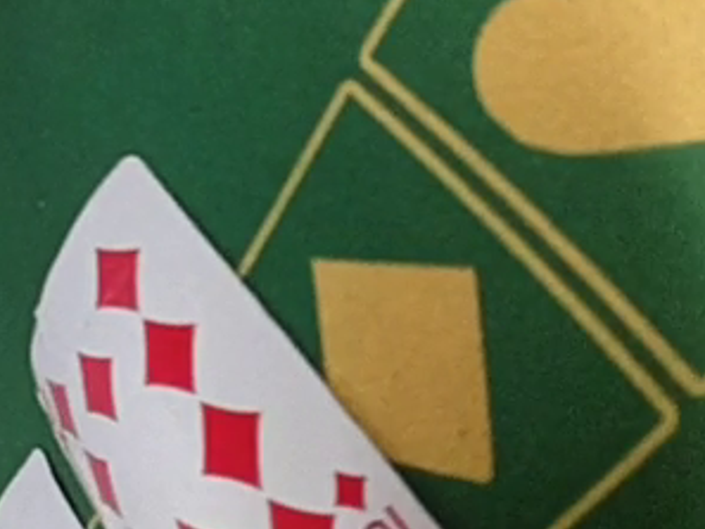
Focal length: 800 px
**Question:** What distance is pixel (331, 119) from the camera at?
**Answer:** Estimated at 10 cm.

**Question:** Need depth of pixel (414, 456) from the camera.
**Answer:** Looks like 9 cm.

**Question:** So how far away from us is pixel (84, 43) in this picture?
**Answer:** About 14 cm.

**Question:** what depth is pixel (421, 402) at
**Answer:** Roughly 9 cm.

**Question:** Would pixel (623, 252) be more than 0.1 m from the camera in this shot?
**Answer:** no

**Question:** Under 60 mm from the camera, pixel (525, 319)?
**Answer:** no

